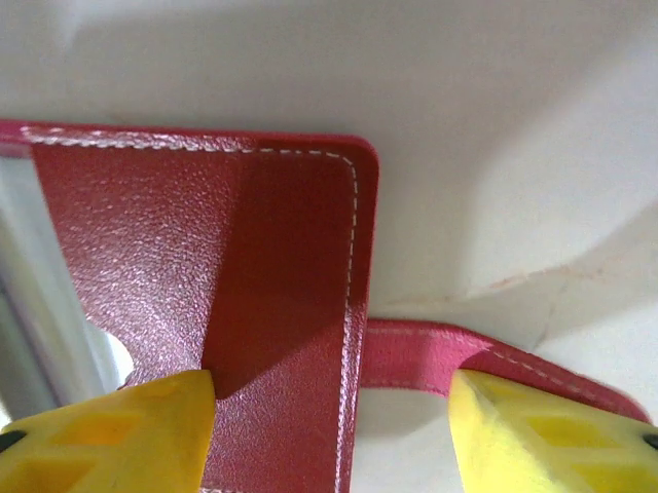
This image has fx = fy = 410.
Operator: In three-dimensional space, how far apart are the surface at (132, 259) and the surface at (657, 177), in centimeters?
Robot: ~9.6 cm.
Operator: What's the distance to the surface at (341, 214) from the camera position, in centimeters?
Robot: ~6.9 cm.
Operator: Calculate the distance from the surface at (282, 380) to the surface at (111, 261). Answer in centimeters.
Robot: ~4.3 cm.
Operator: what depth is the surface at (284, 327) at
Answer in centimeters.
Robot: ~8.2 cm.
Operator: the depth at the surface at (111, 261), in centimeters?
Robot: ~7.6 cm.
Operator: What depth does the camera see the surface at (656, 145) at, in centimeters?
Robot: ~6.7 cm.
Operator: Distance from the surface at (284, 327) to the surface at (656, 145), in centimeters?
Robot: ~7.4 cm.
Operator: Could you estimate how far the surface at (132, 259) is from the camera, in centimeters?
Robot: ~7.6 cm.
